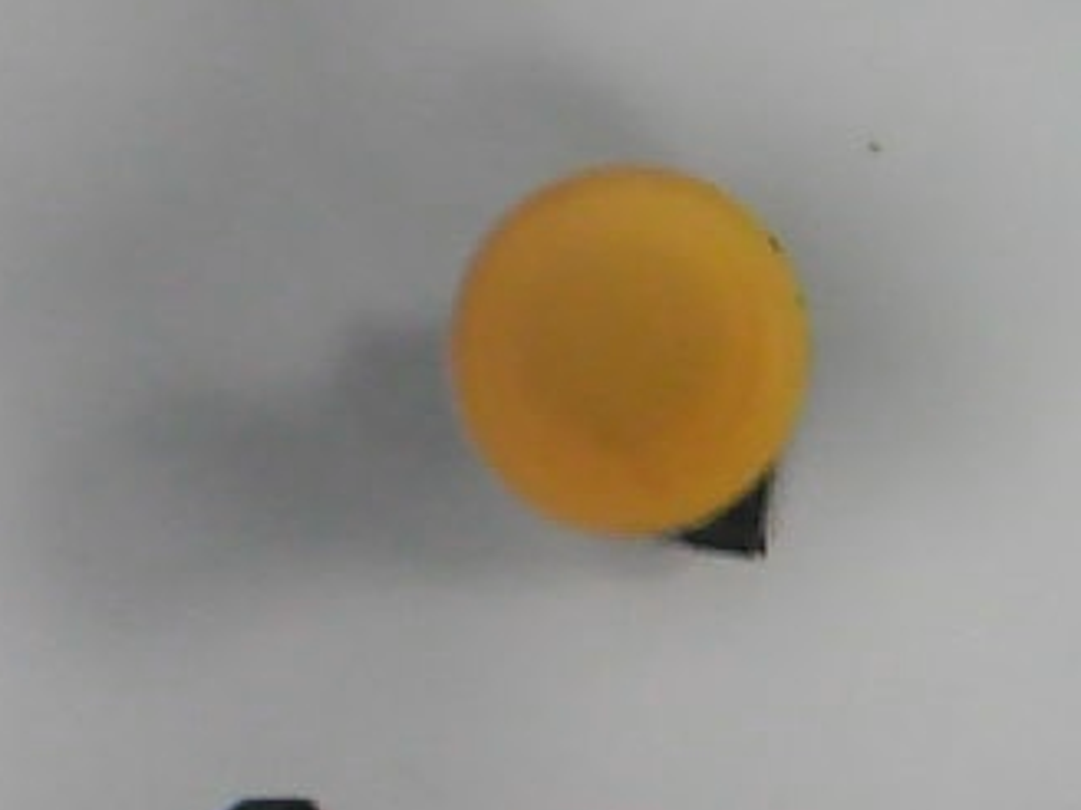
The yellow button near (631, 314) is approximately 4 centimetres in width.
